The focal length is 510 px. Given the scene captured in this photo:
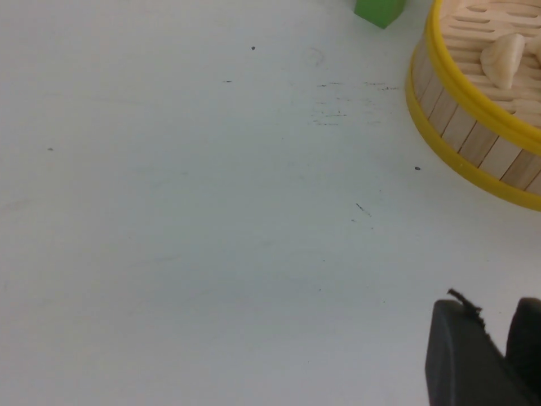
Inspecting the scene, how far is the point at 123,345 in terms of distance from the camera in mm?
292

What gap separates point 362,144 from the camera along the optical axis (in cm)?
39.2

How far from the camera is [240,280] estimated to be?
31.9 centimetres

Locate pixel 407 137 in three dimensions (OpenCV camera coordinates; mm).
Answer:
(108, -52, 399)

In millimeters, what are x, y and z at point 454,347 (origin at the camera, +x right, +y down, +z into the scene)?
(33, 26, 91)

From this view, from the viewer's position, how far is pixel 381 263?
333mm

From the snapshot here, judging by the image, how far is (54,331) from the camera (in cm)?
29.5

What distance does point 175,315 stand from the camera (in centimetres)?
30.4

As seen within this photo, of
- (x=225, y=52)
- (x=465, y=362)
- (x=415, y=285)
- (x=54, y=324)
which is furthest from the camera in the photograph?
(x=225, y=52)

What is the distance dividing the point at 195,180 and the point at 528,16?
0.336 m

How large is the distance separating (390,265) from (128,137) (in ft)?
0.684

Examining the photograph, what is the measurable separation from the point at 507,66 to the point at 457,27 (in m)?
0.065

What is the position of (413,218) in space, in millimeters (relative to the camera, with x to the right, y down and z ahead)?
(101, 11, 355)

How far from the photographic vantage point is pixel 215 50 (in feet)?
1.441

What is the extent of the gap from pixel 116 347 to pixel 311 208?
15.2cm

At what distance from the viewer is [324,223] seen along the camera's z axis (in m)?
0.348

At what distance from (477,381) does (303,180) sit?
11.48 inches

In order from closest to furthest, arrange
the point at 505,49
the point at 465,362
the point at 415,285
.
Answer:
1. the point at 465,362
2. the point at 415,285
3. the point at 505,49

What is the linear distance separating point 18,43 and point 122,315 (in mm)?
259

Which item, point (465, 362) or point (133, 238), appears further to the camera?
point (133, 238)

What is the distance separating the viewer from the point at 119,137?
37.8cm

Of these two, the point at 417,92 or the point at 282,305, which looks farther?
the point at 417,92

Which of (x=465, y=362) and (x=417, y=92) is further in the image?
(x=417, y=92)
